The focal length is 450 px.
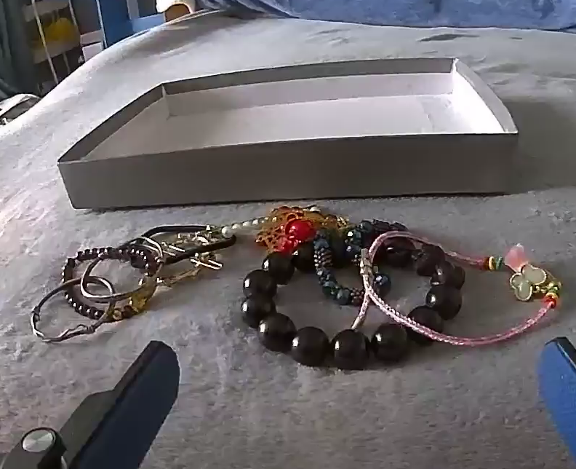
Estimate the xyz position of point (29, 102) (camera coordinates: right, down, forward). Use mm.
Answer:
(-1071, -516, 1549)

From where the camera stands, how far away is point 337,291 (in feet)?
0.609

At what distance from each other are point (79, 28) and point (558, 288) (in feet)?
8.198

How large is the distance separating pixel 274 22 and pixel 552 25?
25.00 inches

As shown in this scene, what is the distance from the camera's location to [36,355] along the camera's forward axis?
0.591 feet

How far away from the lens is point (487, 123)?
0.285 m

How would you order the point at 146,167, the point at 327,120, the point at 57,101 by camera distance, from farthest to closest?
1. the point at 57,101
2. the point at 327,120
3. the point at 146,167

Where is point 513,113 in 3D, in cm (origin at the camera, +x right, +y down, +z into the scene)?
(19.4, -10.6, 34.6)

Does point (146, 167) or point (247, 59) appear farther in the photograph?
point (247, 59)

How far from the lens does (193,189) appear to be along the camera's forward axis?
10.49 inches

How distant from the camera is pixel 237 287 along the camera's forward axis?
0.203m

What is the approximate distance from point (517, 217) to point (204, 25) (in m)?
0.938

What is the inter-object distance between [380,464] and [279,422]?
36mm

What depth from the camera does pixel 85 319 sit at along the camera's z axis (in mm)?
201

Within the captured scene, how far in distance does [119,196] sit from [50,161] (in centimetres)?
18.5

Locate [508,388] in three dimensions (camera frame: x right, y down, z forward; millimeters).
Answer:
(73, 53, 132)

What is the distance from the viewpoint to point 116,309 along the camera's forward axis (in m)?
0.201

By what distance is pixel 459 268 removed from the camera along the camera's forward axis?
179mm

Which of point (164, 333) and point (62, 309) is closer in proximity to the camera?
point (164, 333)

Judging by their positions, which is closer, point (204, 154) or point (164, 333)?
point (164, 333)

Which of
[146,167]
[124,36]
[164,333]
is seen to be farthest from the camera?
[124,36]

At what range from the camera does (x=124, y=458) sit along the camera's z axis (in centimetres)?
8.1

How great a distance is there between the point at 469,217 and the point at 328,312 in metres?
0.099
